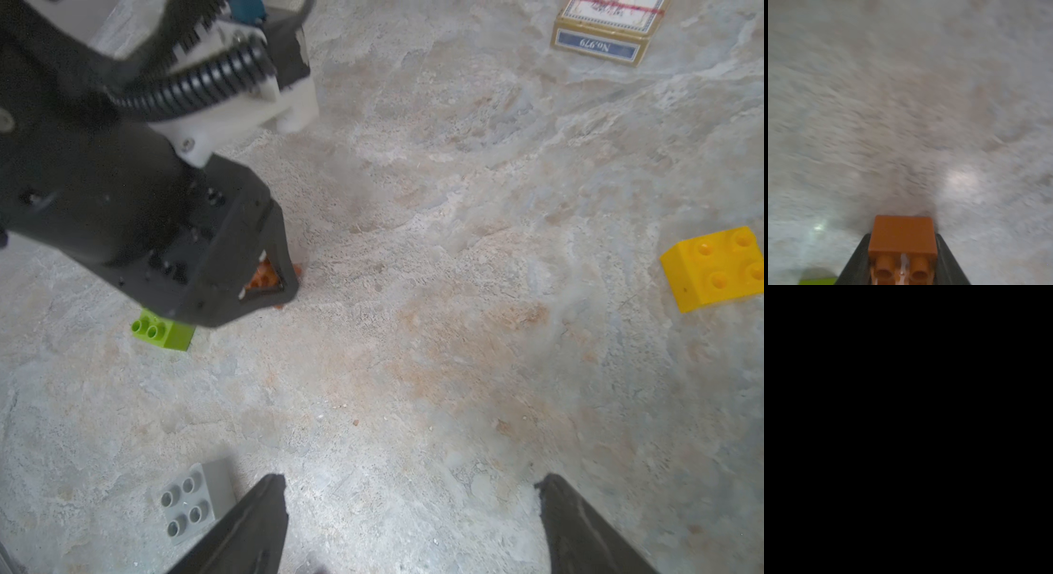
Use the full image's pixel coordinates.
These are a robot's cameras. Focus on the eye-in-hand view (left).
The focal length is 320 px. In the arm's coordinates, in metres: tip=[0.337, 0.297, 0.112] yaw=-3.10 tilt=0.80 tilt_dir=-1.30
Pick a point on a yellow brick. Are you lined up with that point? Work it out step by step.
Yellow brick: pixel (718, 269)
Spot straight below the gripper: (450, 453)
Offset right in the image ≈ 0.139 m
Offset up in the image ≈ 0.084 m
Image right, in the arm's axes = (cos(yaw), sin(yaw)) = (cos(-3.10), sin(-3.10)) = (-0.999, -0.042)
Image up, in the arm's axes = (-sin(yaw), cos(yaw)) = (0.042, -0.999)
Move = offset right × image right + offset up × image up = 0.139 × (-0.999, -0.042) + 0.084 × (0.042, -0.999) = (-0.135, -0.090) m
Target = tip + move = (0.337, 0.297) + (-0.135, -0.090) = (0.202, 0.207) m
Length of the move = √((-0.135)² + (-0.090)²) = 0.162 m
Lined up (within 0.02 m)? 0.162 ≥ 0.02, so no
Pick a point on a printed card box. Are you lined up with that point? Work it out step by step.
Printed card box: pixel (606, 29)
Spot straight below the gripper: (450, 453)
Offset right in the image ≈ 0.110 m
Offset up in the image ≈ 0.238 m
Image right, in the arm's axes = (cos(yaw), sin(yaw)) = (cos(-3.10), sin(-3.10)) = (-0.999, -0.042)
Image up, in the arm's axes = (-sin(yaw), cos(yaw)) = (0.042, -0.999)
Move = offset right × image right + offset up × image up = 0.110 × (-0.999, -0.042) + 0.238 × (0.042, -0.999) = (-0.100, -0.242) m
Target = tip + move = (0.337, 0.297) + (-0.100, -0.242) = (0.237, 0.055) m
Length of the move = √((-0.100)² + (-0.242)²) = 0.262 m
Lined up (within 0.02 m)? 0.262 ≥ 0.02, so no
